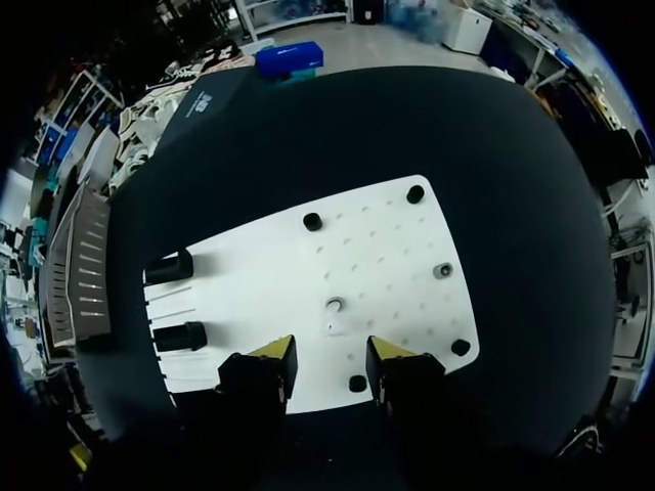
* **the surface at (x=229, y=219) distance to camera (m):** 0.18
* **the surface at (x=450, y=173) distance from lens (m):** 0.16
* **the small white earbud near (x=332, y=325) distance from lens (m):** 0.15
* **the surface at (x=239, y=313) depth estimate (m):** 0.15
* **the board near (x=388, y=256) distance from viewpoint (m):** 0.15
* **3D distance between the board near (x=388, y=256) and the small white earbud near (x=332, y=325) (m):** 0.06
